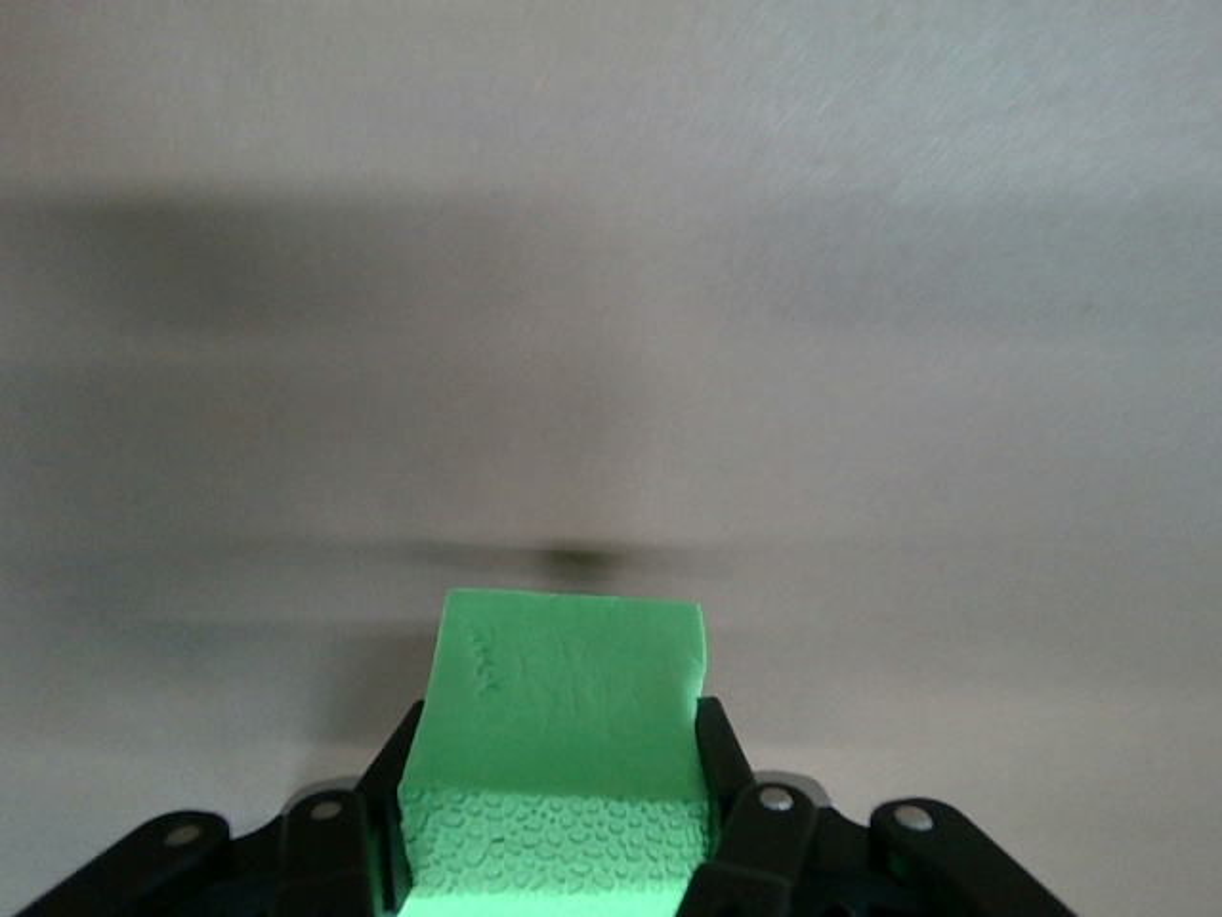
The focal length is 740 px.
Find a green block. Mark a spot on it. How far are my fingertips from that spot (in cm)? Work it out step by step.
Where the fingertips would meet: pixel (567, 730), depth ~ 16.4 cm
Green block: pixel (554, 793), depth ~ 11.8 cm
Forward = object depth - fingertip depth = 11.8 - 16.4 = -4.6 cm
Right of the fingertips ~ 0.1 cm
Down from the fingertips ~ -0.6 cm
Straight-line distance = sqrt(forward**2 + right**2 + down**2) = sqrt((-4.6)**2 + 0.1**2 + (-0.6)**2) = 4.6 cm
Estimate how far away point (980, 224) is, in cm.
18.3
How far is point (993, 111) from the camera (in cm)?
17.5
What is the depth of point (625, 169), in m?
0.178
